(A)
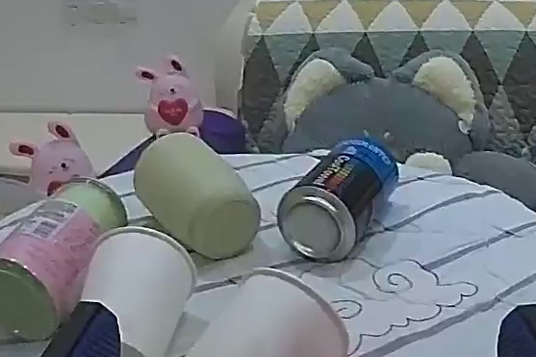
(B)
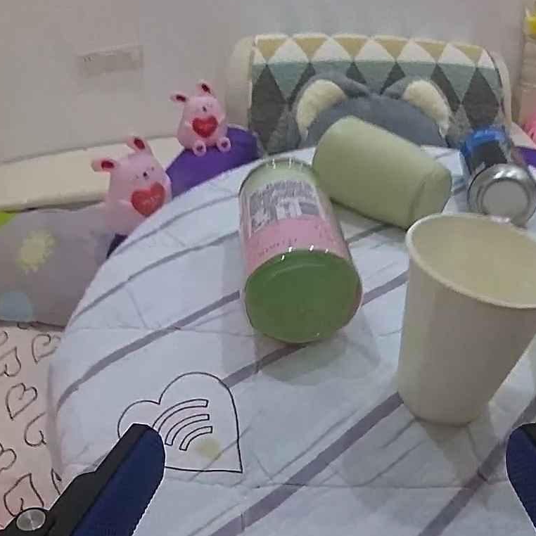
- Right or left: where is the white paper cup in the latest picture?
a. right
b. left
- a.
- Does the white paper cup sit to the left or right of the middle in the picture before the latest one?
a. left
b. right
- a.
